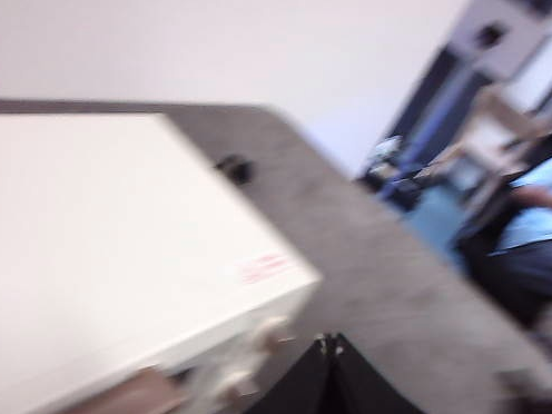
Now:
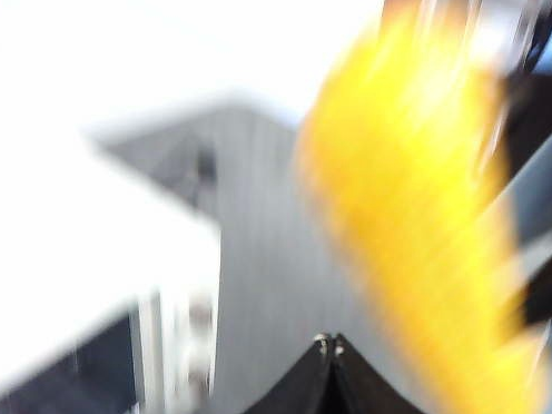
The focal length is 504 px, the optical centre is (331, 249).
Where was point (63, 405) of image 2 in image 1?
hidden
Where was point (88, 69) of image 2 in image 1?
[158, 25]
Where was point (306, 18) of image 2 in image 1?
[363, 51]
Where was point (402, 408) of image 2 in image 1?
on the gripper
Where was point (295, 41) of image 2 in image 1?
[344, 69]
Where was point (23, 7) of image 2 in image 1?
out of view
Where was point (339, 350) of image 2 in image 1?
on the gripper
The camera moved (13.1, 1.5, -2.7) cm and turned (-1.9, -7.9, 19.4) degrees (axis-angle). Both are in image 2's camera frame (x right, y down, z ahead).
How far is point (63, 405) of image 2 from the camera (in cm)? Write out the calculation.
In image 1: hidden, so can't triangulate
Depth by eye ~ 47.7 cm
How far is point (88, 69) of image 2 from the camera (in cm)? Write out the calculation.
In image 1: (158, 25)
Lens distortion: small
Corrected for the turn = (158, 25) rotated by (1.9, 7.9, -19.4) degrees = (166, 73)
Disparity in x = 166 - 88 = 78 px
Pixels from centre = 166 - 331 = -165 px
Depth = (focal length * move right - pixels from centre * move ahead) / disparity = (504 * 13.1 - (-165) * (-2.7)) / 78 = (6602.4 - 445.5) / 78 = 6156.9 / 78 = 78.9 cm
